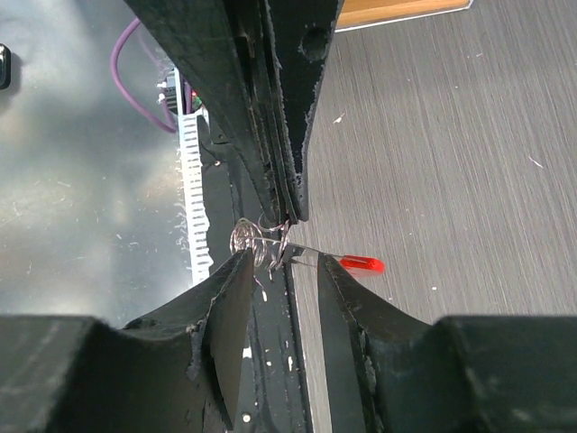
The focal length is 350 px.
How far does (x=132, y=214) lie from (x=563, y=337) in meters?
0.542

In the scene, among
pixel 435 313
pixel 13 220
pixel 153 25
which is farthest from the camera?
pixel 13 220

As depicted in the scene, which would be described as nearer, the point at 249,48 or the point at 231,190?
the point at 249,48

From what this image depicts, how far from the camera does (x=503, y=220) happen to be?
49.5cm

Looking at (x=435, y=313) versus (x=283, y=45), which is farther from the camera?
(x=435, y=313)

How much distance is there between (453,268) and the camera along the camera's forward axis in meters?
0.485

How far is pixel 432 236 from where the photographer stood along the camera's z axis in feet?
1.620

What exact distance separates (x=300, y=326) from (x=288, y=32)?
1.437 feet

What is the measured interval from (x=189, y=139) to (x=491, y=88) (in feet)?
1.525

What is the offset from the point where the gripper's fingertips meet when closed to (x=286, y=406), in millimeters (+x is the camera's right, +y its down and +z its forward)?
(-2, 231, 310)

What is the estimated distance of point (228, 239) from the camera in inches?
19.73

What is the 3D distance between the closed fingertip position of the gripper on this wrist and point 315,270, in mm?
348

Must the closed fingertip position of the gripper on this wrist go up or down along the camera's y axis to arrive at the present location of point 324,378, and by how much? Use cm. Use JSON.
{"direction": "down", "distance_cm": 19.7}

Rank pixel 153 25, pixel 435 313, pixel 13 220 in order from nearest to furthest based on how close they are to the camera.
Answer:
1. pixel 153 25
2. pixel 435 313
3. pixel 13 220

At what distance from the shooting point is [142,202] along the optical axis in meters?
0.515

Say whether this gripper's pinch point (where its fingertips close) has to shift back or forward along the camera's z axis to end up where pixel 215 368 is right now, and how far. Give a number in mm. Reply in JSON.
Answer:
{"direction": "back", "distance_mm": 69}

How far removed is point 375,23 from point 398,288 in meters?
0.414

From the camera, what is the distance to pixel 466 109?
0.527 metres

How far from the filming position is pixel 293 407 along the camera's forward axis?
459mm

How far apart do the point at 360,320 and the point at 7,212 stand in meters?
0.622

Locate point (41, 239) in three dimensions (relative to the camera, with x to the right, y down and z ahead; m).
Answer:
(-0.362, 0.034, 0.510)

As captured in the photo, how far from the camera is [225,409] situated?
91mm

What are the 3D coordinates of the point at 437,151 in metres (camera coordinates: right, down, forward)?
(0.217, -0.095, 0.517)

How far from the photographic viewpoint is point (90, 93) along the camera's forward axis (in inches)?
21.70

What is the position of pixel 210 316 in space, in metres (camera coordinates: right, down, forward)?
(-0.018, 0.023, 0.079)

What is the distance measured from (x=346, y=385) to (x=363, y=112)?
0.505 meters

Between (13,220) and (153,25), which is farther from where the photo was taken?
(13,220)
